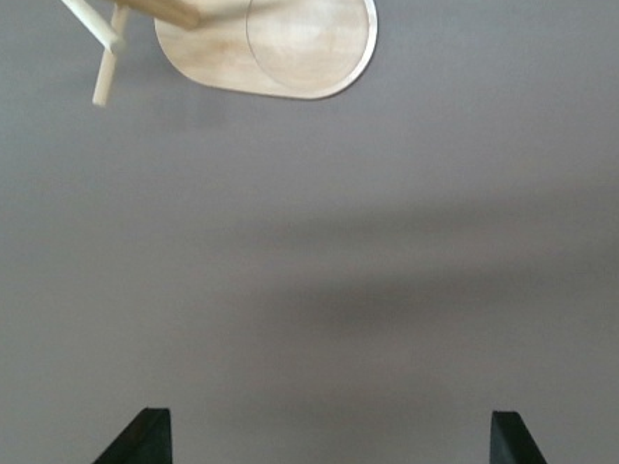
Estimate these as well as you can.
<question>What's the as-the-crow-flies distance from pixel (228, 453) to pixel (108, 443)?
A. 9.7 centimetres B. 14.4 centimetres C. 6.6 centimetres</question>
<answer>B.</answer>
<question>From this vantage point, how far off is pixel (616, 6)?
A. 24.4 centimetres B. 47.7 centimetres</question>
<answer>B.</answer>
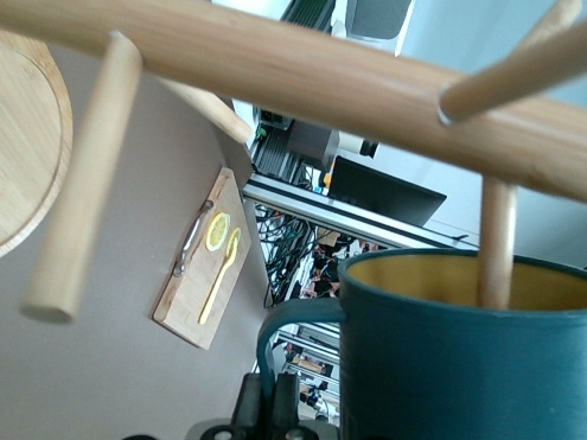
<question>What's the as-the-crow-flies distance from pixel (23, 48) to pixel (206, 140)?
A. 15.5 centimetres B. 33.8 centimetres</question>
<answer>B.</answer>
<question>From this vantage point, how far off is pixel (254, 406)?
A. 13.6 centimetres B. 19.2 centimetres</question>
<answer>A.</answer>
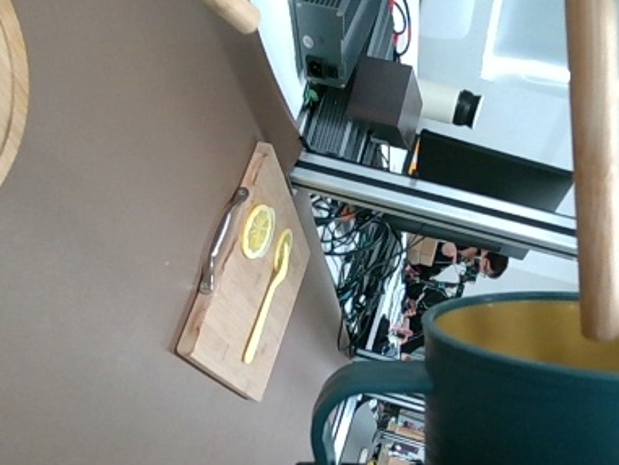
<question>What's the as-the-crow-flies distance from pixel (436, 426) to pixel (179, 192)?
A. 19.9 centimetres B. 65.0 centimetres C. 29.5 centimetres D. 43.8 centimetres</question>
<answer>D.</answer>
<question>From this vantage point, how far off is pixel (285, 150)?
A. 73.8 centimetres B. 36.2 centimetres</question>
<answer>A.</answer>
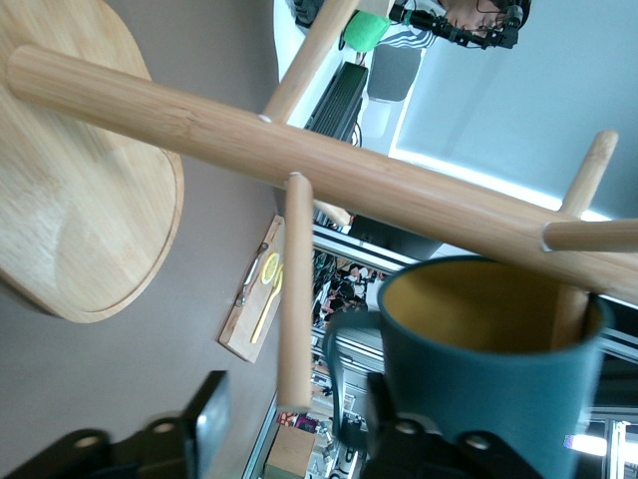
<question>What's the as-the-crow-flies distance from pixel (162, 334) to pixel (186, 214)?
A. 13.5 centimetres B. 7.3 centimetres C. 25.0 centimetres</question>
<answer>A.</answer>
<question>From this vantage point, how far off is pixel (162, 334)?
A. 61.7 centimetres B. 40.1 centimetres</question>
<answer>B.</answer>
